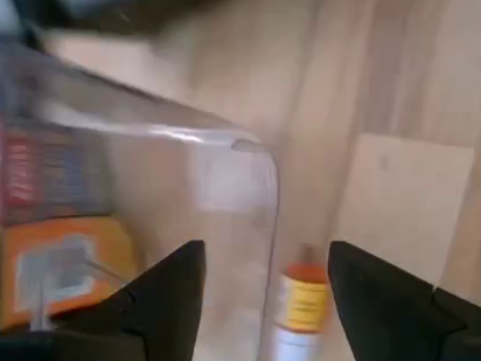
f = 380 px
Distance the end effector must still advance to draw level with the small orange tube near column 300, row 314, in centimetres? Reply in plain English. The approach-axis offset between the TCP and the small orange tube near column 300, row 314 is 2.6 centimetres.
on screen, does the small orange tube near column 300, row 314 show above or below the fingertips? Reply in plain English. In the image, the small orange tube near column 300, row 314 is below the fingertips.
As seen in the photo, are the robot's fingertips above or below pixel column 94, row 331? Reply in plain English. In the photo, the robot's fingertips are above pixel column 94, row 331.
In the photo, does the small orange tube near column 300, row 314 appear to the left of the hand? No
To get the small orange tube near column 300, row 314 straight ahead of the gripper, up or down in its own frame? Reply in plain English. In the gripper's own frame, the vertical direction toward the small orange tube near column 300, row 314 is down.
